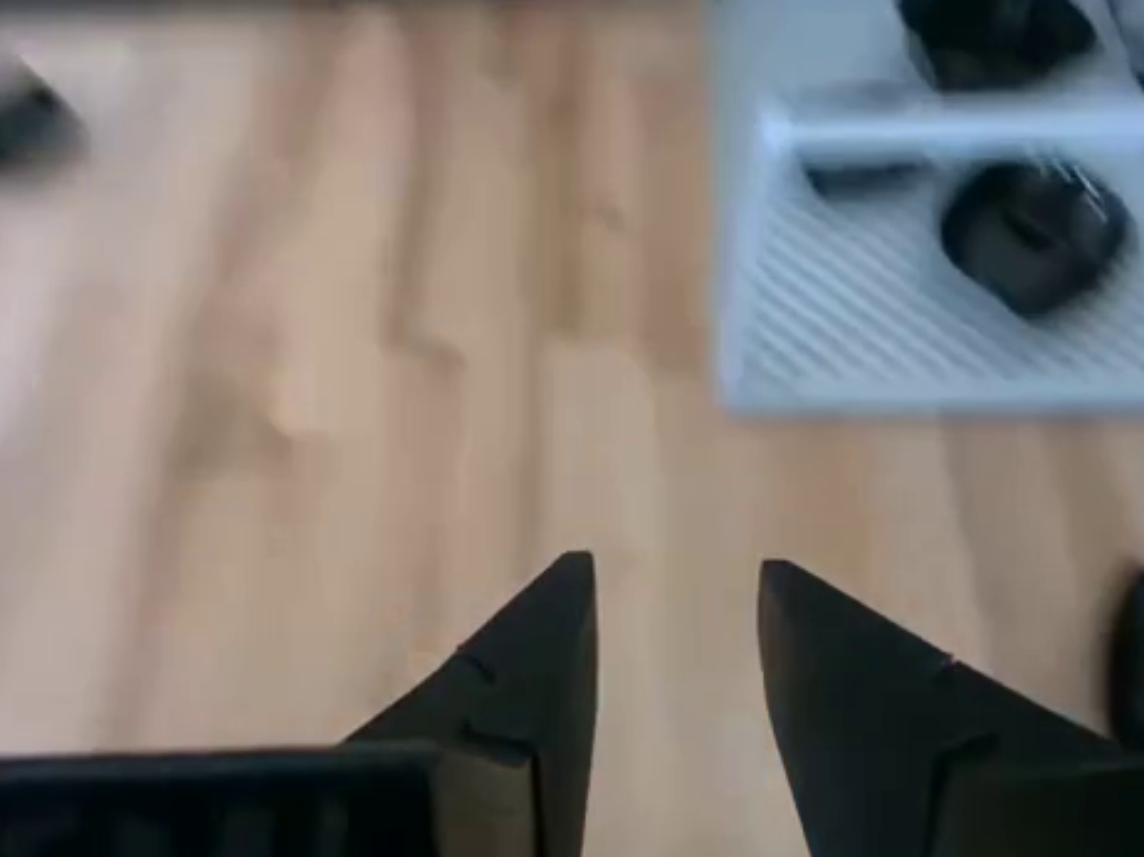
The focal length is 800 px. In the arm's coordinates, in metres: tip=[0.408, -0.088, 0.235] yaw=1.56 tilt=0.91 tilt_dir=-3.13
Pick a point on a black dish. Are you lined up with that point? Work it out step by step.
Black dish: at (1036, 223)
Spot straight below the gripper: (657, 819)
Gap right in the image ~ 0.179 m
Gap up in the image ~ 0.242 m
Image right, in the arm's axes = (cos(yaw), sin(yaw)) = (cos(1.56), sin(1.56)) = (0.011, 1.000)
Image up, in the arm's axes = (-sin(yaw), cos(yaw)) = (-1.000, 0.011)
Move = gap right * image right + gap up * image up = 0.179 * (0.011, 1.000) + 0.242 * (-1.000, 0.011) = (-0.240, 0.182) m
New position = tip + move = (0.408, -0.088) + (-0.240, 0.182) = (0.168, 0.094) m
Distance to move = sqrt((-0.240)**2 + 0.182**2) = 0.301 m
Lined up (within 0.02 m)? 0.301 >= 0.02, so no
